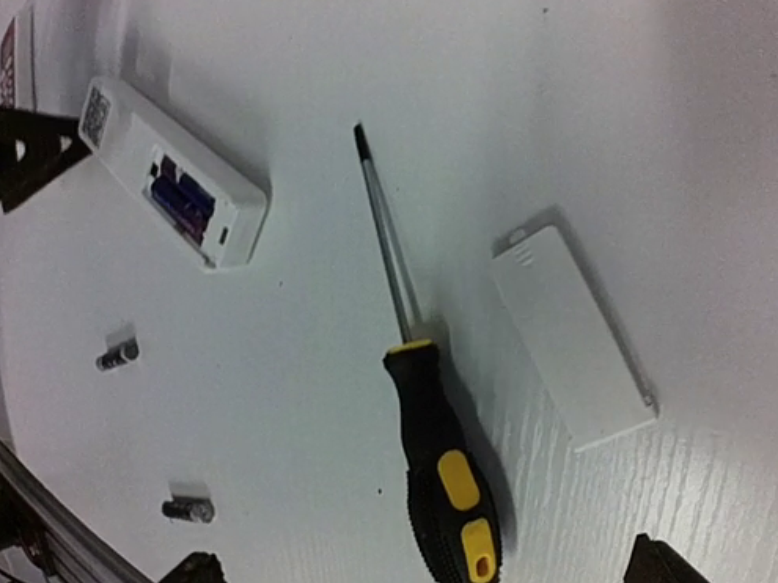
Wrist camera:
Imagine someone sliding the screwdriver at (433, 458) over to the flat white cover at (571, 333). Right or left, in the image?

right

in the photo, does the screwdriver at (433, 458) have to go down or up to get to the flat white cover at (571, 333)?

up

